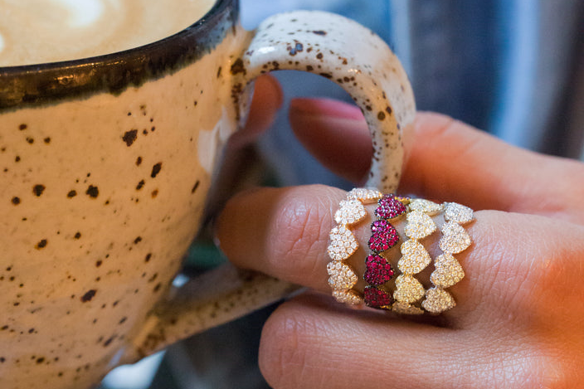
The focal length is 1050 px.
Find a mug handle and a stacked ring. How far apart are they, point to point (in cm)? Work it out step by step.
Mug handle: pixel (382, 120), depth ≈ 20.4 cm
Stacked ring: pixel (409, 253), depth ≈ 20.0 cm
Gap in the image plane ≈ 2.6 cm
Depth gap = 20.4 - 20.0 = 0.4 cm
Straight-line distance = √(gap in the image plane² + depth gap²) = √(2.6² + 0.4²) = 2.6 cm
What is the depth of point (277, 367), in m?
0.222
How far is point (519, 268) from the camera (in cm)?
20.0
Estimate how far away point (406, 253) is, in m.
0.201
